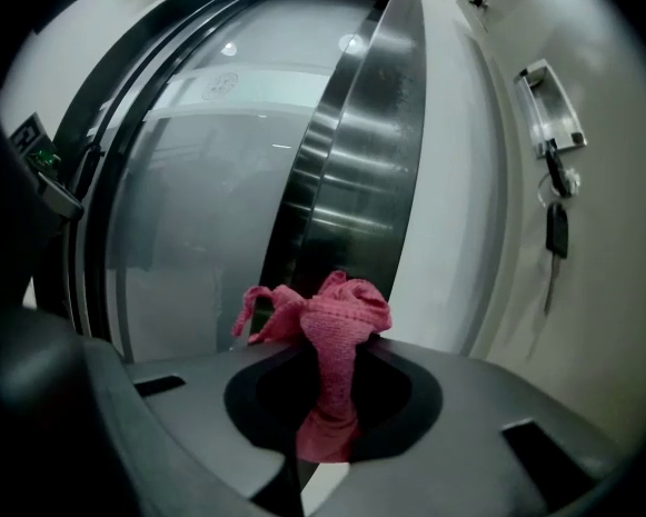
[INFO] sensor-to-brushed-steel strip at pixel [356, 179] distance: 13.0 centimeters
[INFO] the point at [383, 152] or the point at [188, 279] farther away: The point at [188, 279]
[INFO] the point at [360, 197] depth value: 13.1 centimeters
